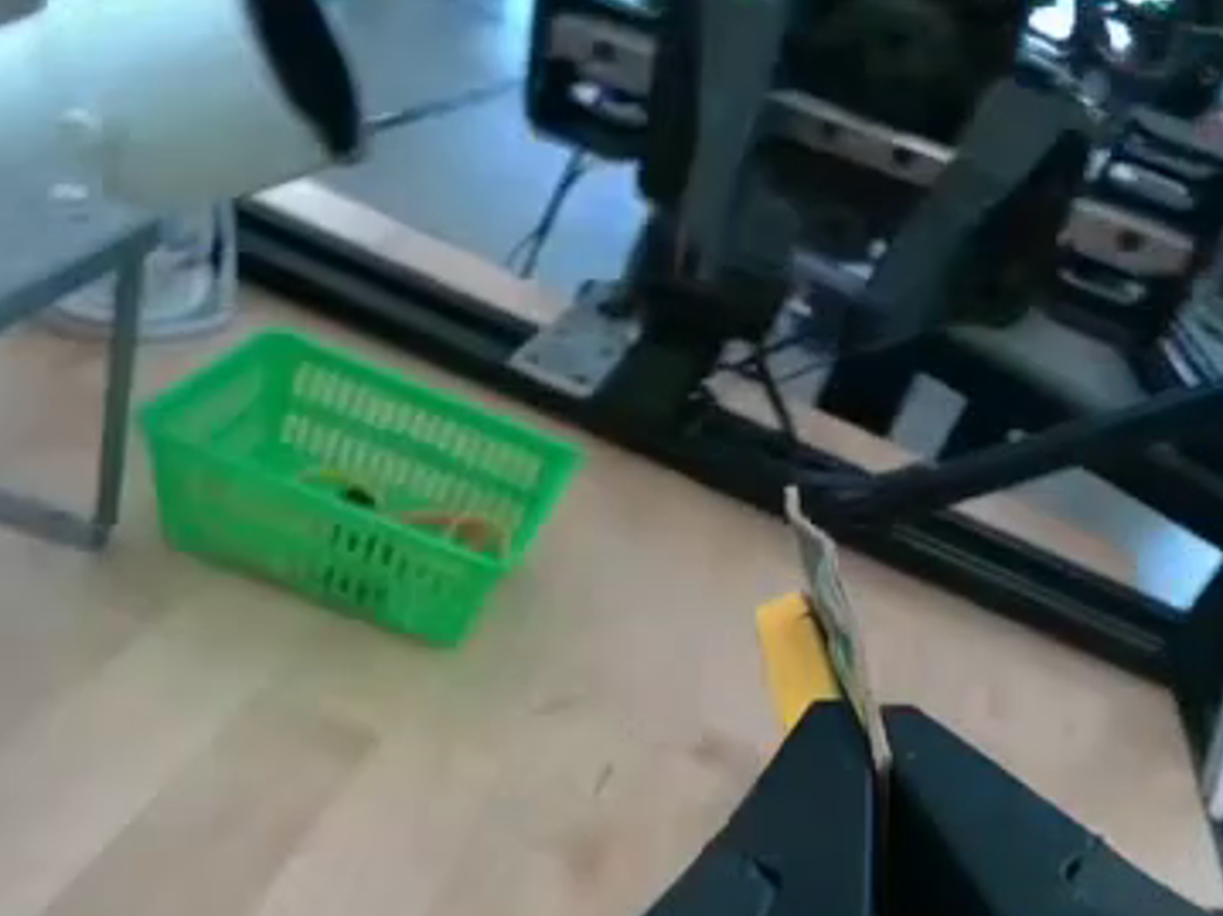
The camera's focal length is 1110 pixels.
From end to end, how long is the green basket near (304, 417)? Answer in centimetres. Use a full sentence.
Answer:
The longest visible dimension of the green basket near (304, 417) is 16.7 cm.
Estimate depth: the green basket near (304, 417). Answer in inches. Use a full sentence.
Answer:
The green basket near (304, 417) appears at a camera distance of 20.1 in.
